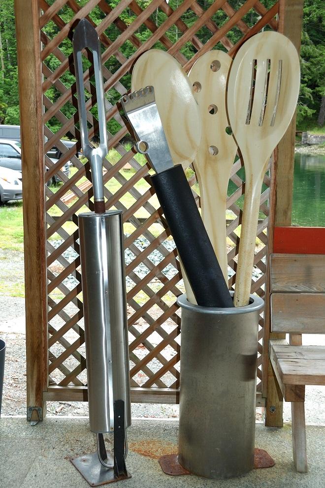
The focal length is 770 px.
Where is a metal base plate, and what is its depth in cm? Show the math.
Location: (178, 470)
Edges: (161, 466), (272, 459)
Apparent span = √((272 − 161)² + (466 − 459)²) = 111 px
Physical span ≈ 50.9 cm
Depth = focal length × physical span ÷ apparent span = 770 × 50.9 ÷ 111 = 353.1 cm
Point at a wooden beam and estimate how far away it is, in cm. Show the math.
Location: (136, 395)
Edges: (43, 393), (264, 399)
Apparent span = √((264 − 43)² + (399 − 393)²) = 221 px
Physical span ≈ 112.6 cm
Depth = focal length × physical span ÷ apparent span = 770 × 112.6 ÷ 221 = 392.3 cm
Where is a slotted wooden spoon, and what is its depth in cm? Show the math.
Location: (259, 126)
Edges: (239, 305), (271, 32)
Apparent span = √((271 − 239)² + (305 − 32)²) = 275 px
Physical span ≈ 120.9 cm
Depth = focal length × physical span ÷ apparent span = 770 × 120.9 ÷ 275 = 338.5 cm
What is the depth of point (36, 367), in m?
3.897
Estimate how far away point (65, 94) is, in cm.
374.9
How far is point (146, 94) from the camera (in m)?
3.230
